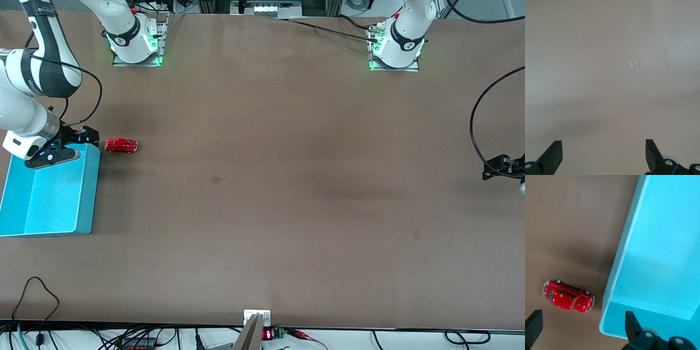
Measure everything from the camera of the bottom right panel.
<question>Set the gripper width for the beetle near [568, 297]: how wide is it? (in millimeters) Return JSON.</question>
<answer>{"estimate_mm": 50}</answer>
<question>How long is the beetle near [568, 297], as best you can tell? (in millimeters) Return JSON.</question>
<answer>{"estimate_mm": 116}</answer>
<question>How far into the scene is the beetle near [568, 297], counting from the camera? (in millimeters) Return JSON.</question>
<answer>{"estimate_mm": 292}</answer>
